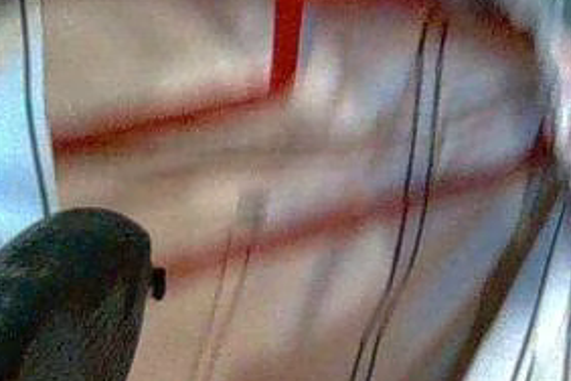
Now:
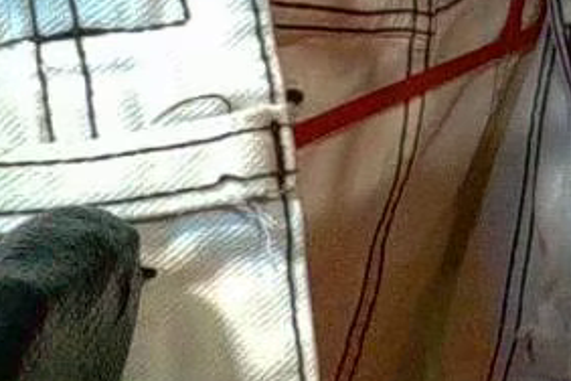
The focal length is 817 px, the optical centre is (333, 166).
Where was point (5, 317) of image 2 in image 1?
on the gripper
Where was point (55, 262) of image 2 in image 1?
on the gripper
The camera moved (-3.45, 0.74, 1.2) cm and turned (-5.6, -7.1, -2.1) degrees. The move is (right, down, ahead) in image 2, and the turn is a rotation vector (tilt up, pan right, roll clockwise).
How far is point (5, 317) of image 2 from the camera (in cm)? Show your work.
Same point in image 1: it moves with the camera, so can't triangulate
Depth by eye: about 7.1 cm
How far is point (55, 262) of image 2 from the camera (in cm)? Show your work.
Same point in image 1: it moves with the camera, so can't triangulate
Depth by eye: about 8.2 cm
